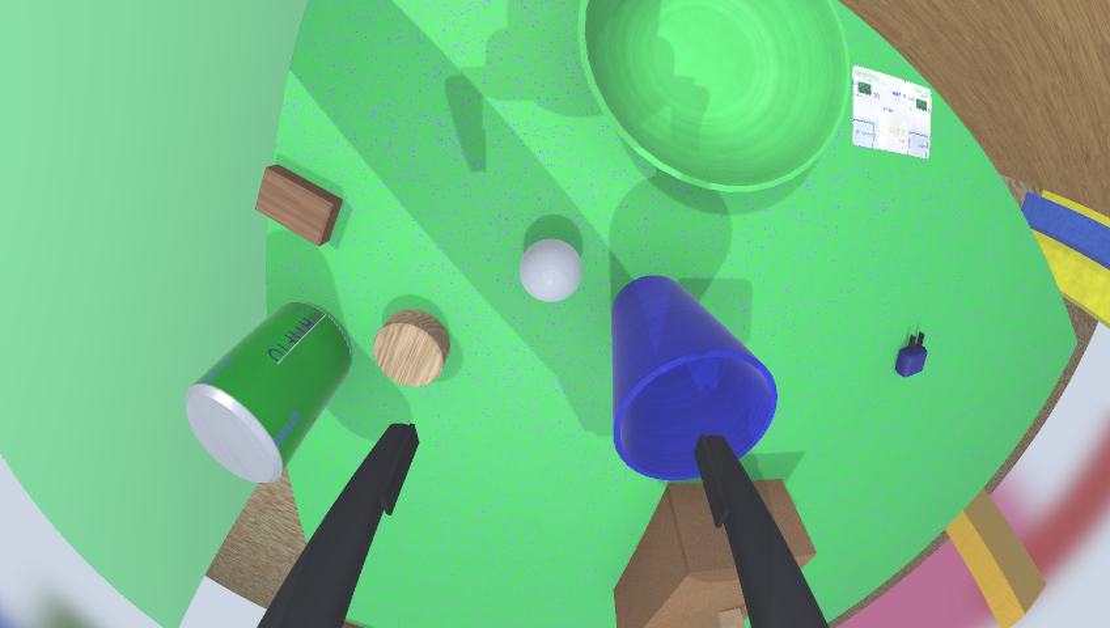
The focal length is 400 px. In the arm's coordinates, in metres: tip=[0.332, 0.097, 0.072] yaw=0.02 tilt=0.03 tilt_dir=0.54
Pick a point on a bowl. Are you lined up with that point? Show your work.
Bowl: at (719, 84)
Going straight down, the gripper lands at: (557, 298)
Offset right in the image ~ 0.085 m
Offset up in the image ~ 0.121 m
Image right, in the arm's axes = (cos(yaw), sin(yaw)) = (cos(0.02), sin(0.02)) = (1.000, 0.020)
Image up, in the arm's axes = (-sin(yaw), cos(yaw)) = (-0.020, 1.000)
Move = offset right * image right + offset up * image up = 0.085 * (1.000, 0.020) + 0.121 * (-0.020, 1.000) = (0.083, 0.123) m
Target = tip + move = (0.332, 0.097) + (0.083, 0.123) = (0.415, 0.220) m
Length of the move = sqrt(0.083**2 + 0.123**2) = 0.148 m
Lined up (within 0.02 m)? 0.148 >= 0.02, so no
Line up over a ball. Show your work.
Ball: at (550, 270)
Going straight down, the gripper lands at: (557, 298)
Offset right in the image ~ -0.004 m
Offset up in the image ~ 0.018 m
Image right, in the arm's axes = (cos(yaw), sin(yaw)) = (cos(0.02), sin(0.02)) = (1.000, 0.020)
Image up, in the arm's axes = (-sin(yaw), cos(yaw)) = (-0.020, 1.000)
Move = offset right * image right + offset up * image up = -0.004 * (1.000, 0.020) + 0.018 * (-0.020, 1.000) = (-0.004, 0.018) m
Target = tip + move = (0.332, 0.097) + (-0.004, 0.018) = (0.328, 0.115) m
Length of the move = sqrt((-0.004)**2 + 0.018**2) = 0.018 m
Lined up already (within 0.02 m)? 0.018 < 0.02, so yes
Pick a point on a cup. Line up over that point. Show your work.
Cup: at (686, 390)
Going straight down, the gripper lands at: (557, 298)
Offset right in the image ~ 0.074 m
Offset up in the image ~ -0.044 m
Image right, in the arm's axes = (cos(yaw), sin(yaw)) = (cos(0.02), sin(0.02)) = (1.000, 0.020)
Image up, in the arm's axes = (-sin(yaw), cos(yaw)) = (-0.020, 1.000)
Move = offset right * image right + offset up * image up = 0.074 * (1.000, 0.020) + (-0.044) * (-0.020, 1.000) = (0.075, -0.043) m
Target = tip + move = (0.332, 0.097) + (0.075, -0.043) = (0.407, 0.054) m
Length of the move = sqrt(0.075**2 + (-0.043)**2) = 0.086 m
Lined up already (within 0.02 m)? 0.086 >= 0.02, so no
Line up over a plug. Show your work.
Plug: at (911, 357)
Going straight down, the gripper lands at: (557, 298)
Offset right in the image ~ 0.307 m
Offset up in the image ~ -0.049 m
Image right, in the arm's axes = (cos(yaw), sin(yaw)) = (cos(0.02), sin(0.02)) = (1.000, 0.020)
Image up, in the arm's axes = (-sin(yaw), cos(yaw)) = (-0.020, 1.000)
Move = offset right * image right + offset up * image up = 0.307 * (1.000, 0.020) + (-0.049) * (-0.020, 1.000) = (0.308, -0.043) m
Target = tip + move = (0.332, 0.097) + (0.308, -0.043) = (0.640, 0.054) m
Length of the move = sqrt(0.308**2 + (-0.043)**2) = 0.311 m
Lined up already (within 0.02 m)? 0.311 >= 0.02, so no
